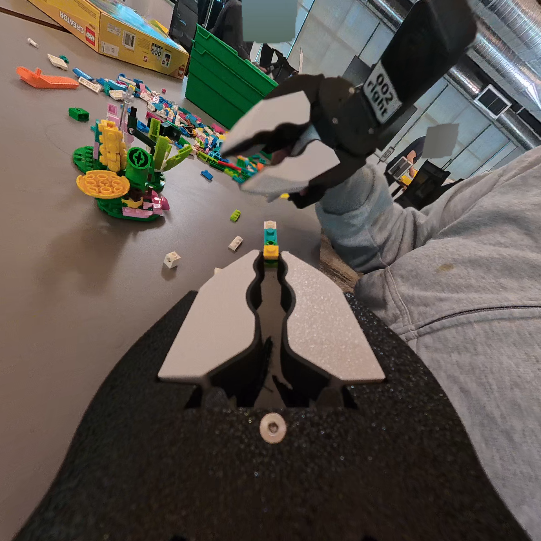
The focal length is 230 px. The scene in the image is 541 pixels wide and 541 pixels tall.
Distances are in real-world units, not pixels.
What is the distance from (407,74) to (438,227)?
0.749 feet

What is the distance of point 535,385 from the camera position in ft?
0.460

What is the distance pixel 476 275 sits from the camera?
20.8cm

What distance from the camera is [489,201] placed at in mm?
247

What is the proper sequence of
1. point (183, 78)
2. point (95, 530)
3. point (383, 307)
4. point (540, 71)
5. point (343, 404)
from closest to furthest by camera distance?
point (95, 530), point (343, 404), point (383, 307), point (183, 78), point (540, 71)

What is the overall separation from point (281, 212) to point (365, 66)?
19.449 ft

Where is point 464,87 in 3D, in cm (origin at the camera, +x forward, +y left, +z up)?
(459.2, -393.0, 370.2)

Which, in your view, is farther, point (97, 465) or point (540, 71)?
point (540, 71)

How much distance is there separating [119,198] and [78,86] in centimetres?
26.5

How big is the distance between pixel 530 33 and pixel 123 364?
17.896 feet

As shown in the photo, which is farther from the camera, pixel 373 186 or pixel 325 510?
pixel 373 186

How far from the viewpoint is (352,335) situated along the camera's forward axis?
0.076 meters

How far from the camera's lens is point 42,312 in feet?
0.403

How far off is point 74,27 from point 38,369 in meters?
0.632

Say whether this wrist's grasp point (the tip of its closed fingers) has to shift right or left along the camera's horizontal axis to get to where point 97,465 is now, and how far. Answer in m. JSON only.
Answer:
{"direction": "left", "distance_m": 0.036}

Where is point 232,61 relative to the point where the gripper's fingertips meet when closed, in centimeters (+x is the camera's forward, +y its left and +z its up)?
(32.5, 7.8, 42.3)

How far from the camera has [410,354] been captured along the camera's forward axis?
0.070m

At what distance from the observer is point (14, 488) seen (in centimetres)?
8.3

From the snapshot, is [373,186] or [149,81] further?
[149,81]

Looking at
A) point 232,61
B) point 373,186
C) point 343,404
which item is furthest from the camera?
point 232,61

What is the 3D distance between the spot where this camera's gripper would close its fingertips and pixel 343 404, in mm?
98

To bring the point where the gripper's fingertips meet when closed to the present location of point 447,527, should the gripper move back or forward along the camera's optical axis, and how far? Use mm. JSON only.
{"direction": "back", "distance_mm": 106}

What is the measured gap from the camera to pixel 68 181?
0.191 m

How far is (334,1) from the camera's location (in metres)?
4.682

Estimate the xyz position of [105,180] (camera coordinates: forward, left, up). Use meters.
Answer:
(0.171, 0.124, 0.068)

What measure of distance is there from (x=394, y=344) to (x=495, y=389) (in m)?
0.144

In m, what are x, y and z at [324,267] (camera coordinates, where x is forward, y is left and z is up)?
(0.509, -0.120, 0.007)
